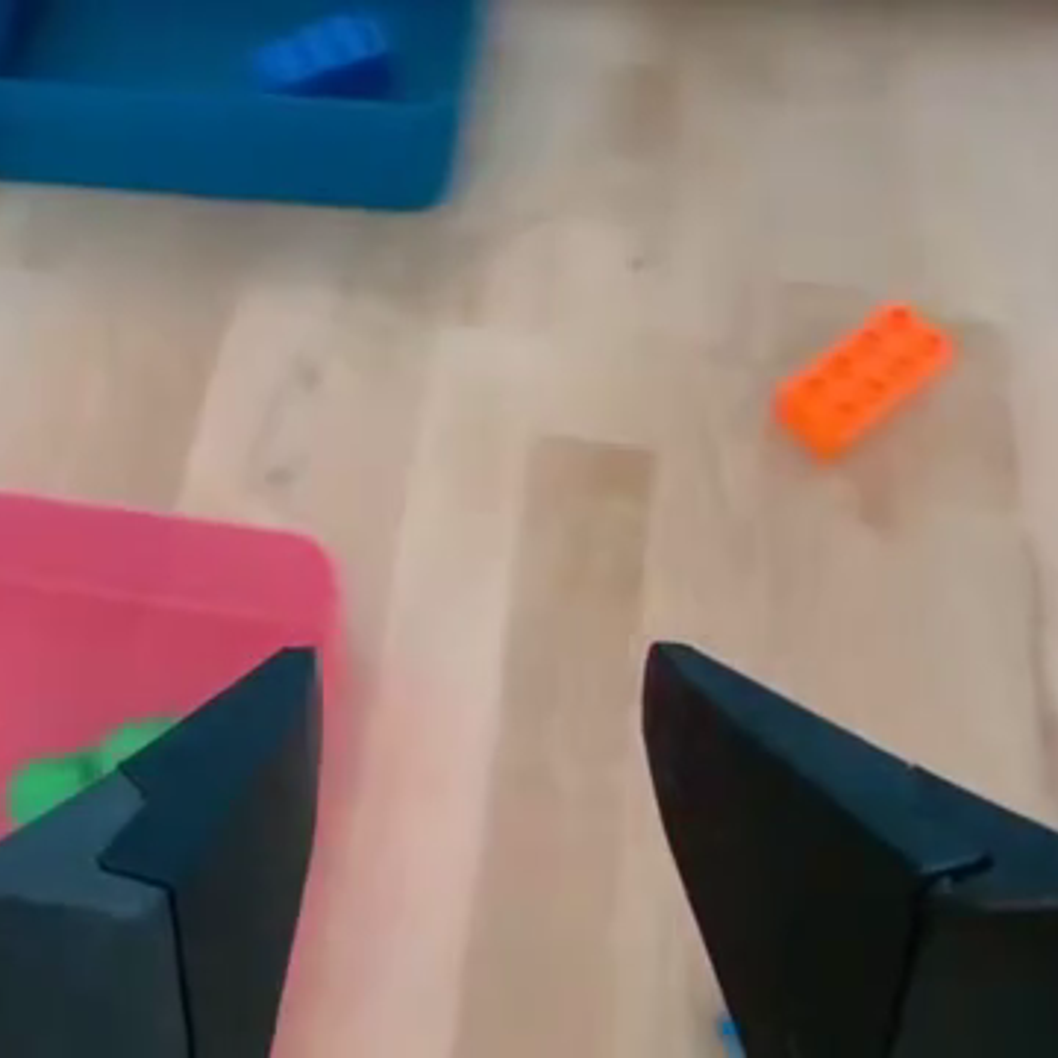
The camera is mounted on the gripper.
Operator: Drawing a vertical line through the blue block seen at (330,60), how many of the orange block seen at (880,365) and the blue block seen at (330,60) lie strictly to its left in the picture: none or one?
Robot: none
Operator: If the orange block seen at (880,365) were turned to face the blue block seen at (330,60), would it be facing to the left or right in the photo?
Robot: left
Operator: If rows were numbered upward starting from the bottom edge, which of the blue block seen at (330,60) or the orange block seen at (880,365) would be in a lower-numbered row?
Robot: the orange block
